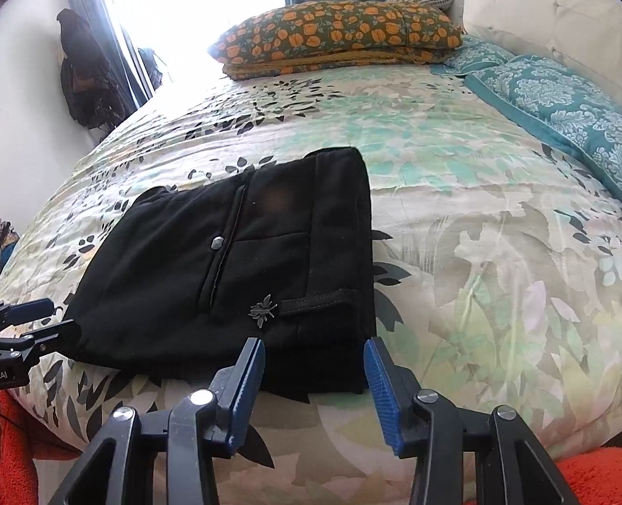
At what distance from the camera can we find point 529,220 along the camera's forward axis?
23.1 cm

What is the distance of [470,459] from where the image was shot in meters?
0.114

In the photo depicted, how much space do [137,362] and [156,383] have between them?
2.7cm

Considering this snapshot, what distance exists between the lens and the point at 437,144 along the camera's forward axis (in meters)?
0.373

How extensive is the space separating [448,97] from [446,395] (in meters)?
0.675

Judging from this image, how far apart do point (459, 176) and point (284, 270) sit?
26.6 centimetres

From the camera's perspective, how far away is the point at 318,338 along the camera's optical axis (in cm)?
14.7

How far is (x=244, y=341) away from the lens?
0.153 m

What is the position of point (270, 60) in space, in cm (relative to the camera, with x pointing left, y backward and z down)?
(15.0, -83.8, -72.8)

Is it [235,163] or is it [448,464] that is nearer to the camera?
[448,464]

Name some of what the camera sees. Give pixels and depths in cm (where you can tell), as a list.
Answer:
- orange-flowered pillow [339, 30]
- small metal leaf charm [263, 309]: 16.4 cm
- orange rug [611, 494]
- button [215, 243]: 20.4 cm
- cream headboard [553, 26]
- floral bedspread [487, 245]: 22.0 cm

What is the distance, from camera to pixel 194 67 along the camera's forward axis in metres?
2.564

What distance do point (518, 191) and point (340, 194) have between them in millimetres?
255

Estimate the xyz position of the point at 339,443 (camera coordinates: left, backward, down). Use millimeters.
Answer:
(-18, -138, 117)

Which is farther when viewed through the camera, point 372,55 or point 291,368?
point 372,55

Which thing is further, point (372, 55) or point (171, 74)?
point (171, 74)

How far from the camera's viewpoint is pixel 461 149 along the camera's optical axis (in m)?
0.353

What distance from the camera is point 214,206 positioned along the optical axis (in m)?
0.231
